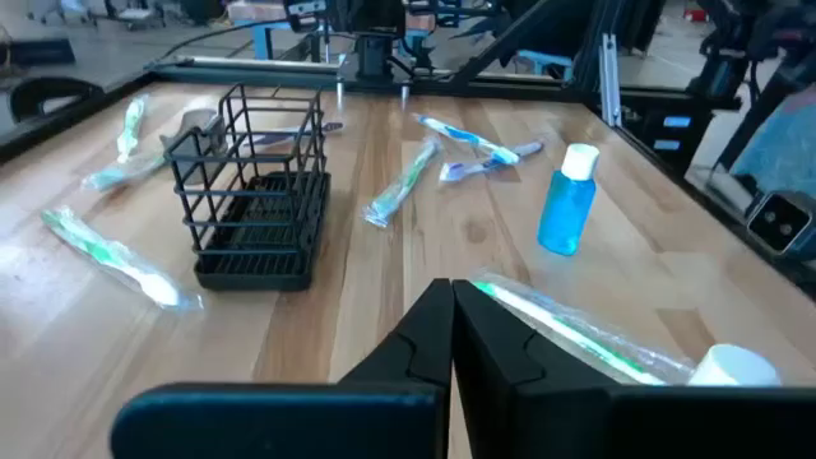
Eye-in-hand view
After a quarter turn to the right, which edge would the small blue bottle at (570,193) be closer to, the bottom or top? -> bottom
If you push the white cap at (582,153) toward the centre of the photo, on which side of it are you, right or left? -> right
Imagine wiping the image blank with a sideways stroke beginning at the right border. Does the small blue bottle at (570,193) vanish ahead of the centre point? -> yes
